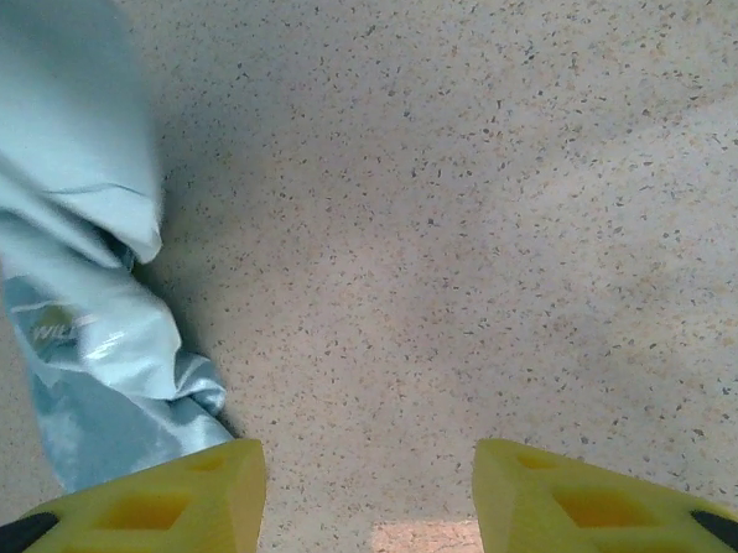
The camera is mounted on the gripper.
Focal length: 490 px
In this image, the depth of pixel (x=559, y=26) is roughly 253 mm.
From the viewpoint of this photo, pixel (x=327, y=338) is 322 mm away.
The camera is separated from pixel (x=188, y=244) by 381 mm.
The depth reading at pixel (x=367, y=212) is 306 mm.
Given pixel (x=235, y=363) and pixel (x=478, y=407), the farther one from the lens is pixel (x=235, y=363).
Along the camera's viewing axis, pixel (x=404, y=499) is 297 mm out.
